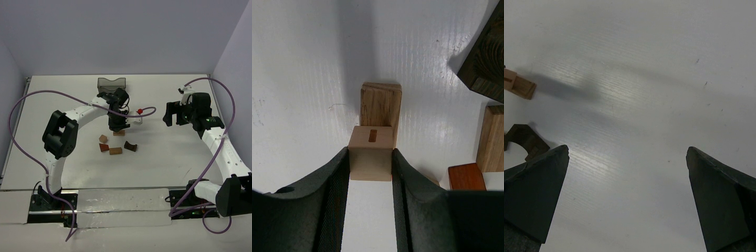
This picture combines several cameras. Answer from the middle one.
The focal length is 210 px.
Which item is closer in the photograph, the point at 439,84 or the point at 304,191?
the point at 304,191

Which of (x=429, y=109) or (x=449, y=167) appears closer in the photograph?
(x=429, y=109)

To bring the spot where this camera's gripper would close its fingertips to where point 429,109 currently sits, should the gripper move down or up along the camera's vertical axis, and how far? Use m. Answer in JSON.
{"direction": "up", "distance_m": 0.032}

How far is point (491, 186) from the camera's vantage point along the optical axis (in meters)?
0.208

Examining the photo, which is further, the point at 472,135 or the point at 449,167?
the point at 449,167

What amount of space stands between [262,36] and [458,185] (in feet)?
0.673

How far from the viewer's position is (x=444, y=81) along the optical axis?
154 millimetres

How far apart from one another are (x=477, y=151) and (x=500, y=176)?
1.70 inches

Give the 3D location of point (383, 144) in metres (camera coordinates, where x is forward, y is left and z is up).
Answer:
(0.135, -0.003, -0.013)

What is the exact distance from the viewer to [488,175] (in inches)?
7.90

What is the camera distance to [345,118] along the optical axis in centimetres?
17.5

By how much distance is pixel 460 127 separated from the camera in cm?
17.4

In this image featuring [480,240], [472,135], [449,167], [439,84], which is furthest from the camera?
[449,167]

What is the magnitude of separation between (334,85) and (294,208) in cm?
12.2

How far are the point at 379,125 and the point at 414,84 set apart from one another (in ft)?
0.133

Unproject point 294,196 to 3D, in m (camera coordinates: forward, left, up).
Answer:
(0.064, 0.026, -0.022)

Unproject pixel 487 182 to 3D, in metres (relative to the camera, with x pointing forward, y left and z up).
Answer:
(0.206, -0.110, -0.057)

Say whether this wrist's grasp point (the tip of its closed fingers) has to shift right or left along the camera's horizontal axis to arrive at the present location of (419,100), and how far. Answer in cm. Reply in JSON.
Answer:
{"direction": "right", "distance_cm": 3.8}

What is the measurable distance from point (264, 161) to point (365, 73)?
0.139 meters

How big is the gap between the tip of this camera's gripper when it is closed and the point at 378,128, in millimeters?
18

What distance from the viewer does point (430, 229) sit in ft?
0.160

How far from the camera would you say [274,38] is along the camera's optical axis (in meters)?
0.144

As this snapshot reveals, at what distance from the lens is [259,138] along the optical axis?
0.629ft

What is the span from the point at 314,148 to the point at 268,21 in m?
0.108

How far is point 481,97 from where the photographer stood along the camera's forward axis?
0.159m

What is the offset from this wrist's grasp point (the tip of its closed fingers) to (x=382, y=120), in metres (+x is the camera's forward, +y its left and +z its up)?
(0.008, -0.008, 0.022)

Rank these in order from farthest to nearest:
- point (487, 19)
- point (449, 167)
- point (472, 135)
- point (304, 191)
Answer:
point (449, 167), point (472, 135), point (487, 19), point (304, 191)
